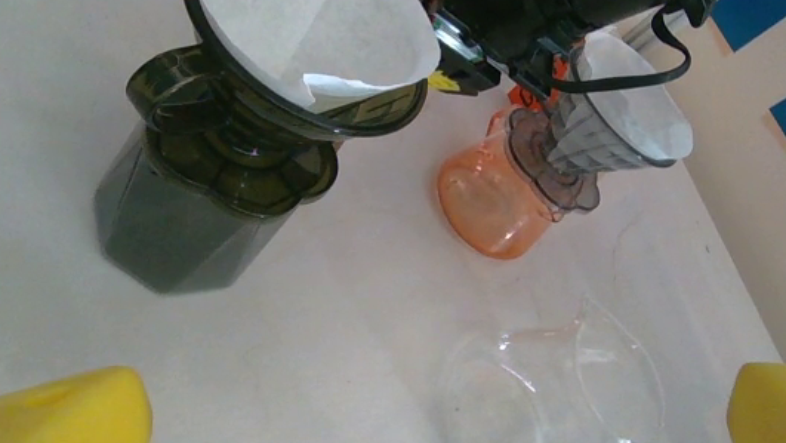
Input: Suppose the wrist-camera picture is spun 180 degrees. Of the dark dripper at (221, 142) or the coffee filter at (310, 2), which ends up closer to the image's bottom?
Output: The coffee filter.
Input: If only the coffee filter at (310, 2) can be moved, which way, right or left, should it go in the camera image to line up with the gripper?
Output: Right.
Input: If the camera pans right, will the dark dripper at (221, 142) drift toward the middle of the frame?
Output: No.
